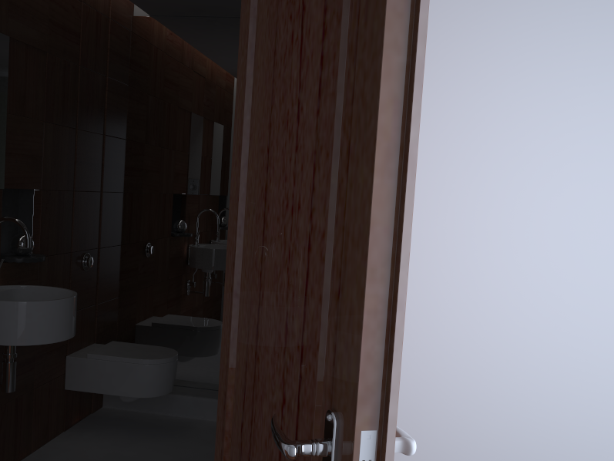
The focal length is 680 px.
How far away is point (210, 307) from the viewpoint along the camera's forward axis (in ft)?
13.2

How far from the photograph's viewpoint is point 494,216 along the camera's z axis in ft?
4.04

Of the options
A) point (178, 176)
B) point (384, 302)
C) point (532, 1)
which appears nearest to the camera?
point (384, 302)

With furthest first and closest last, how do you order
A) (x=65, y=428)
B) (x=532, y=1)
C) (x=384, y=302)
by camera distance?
(x=65, y=428), (x=532, y=1), (x=384, y=302)

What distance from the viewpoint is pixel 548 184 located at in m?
1.22

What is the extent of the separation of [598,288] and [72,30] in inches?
115

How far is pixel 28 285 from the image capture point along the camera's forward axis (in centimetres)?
287

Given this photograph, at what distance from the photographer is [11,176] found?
291 cm

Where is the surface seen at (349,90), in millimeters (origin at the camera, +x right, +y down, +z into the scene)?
(41, -135, 665)

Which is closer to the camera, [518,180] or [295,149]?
[295,149]

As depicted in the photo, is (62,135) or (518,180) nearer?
(518,180)

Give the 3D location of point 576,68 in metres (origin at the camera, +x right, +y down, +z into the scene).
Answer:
(0.46, -0.28, 1.20)

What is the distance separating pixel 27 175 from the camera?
119 inches

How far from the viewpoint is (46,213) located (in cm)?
322

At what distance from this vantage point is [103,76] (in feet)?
12.2

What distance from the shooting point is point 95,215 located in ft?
12.2

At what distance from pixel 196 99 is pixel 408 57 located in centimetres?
353

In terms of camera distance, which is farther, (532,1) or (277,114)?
(532,1)

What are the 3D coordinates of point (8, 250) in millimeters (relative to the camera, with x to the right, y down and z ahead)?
(-1388, 91, 3129)

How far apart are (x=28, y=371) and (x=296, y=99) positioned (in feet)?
9.04

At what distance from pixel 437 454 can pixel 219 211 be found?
2886mm

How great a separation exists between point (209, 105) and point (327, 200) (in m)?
3.38

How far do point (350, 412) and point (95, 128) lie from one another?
335cm
